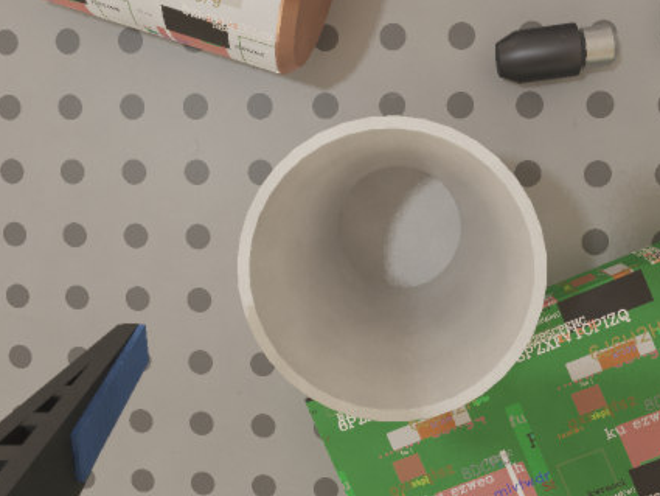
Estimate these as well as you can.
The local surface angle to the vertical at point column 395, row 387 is 6 deg.
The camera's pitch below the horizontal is 80 deg.
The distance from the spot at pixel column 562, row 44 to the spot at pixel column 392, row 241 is 9.6 centimetres.
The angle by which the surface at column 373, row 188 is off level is 0 deg.
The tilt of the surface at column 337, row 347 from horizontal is 83 deg.
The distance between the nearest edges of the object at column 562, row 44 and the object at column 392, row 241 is 4.0 centimetres.
